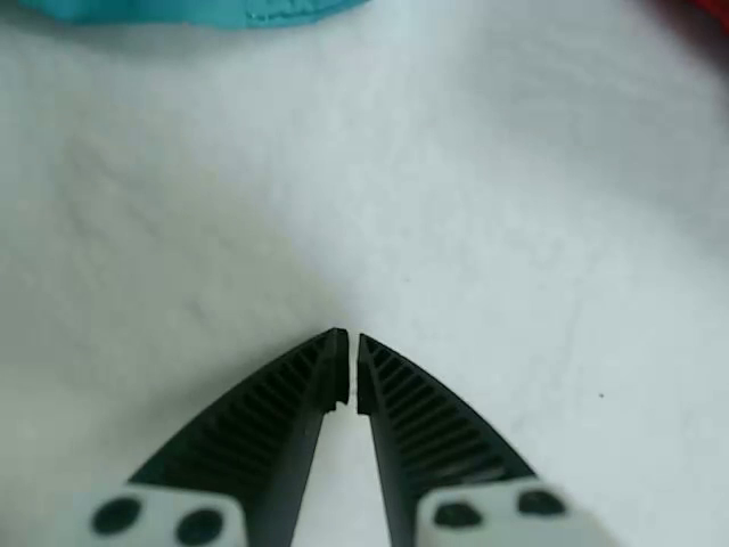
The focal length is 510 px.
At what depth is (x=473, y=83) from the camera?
0.430 ft

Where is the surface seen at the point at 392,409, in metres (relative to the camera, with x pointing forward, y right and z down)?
(0.099, 0.003, 0.026)

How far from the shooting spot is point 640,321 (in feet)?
0.46

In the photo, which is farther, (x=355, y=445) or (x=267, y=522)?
(x=355, y=445)

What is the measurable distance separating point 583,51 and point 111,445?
153 mm

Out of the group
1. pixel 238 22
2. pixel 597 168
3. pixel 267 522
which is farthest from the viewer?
pixel 597 168

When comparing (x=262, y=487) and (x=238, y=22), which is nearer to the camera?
(x=262, y=487)

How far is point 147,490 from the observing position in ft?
0.24

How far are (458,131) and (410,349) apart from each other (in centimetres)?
5.7

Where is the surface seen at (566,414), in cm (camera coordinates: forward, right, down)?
(13.9, 5.2, 3.8)

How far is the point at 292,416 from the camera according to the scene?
0.10 m

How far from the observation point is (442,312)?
0.13m

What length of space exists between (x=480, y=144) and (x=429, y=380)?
0.06 metres

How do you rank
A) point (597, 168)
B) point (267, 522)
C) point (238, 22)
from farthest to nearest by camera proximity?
point (597, 168) → point (238, 22) → point (267, 522)

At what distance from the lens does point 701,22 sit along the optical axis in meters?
0.14

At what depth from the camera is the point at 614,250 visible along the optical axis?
0.14 m

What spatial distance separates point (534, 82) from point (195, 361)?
0.11 m

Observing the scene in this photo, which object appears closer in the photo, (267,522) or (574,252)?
(267,522)

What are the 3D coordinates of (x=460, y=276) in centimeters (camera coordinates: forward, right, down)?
(13.3, 2.2, 0.1)

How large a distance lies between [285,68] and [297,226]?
0.04 metres

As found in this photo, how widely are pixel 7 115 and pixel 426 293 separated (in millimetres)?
105

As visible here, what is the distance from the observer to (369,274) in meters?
0.13

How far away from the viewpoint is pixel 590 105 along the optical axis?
0.447 feet
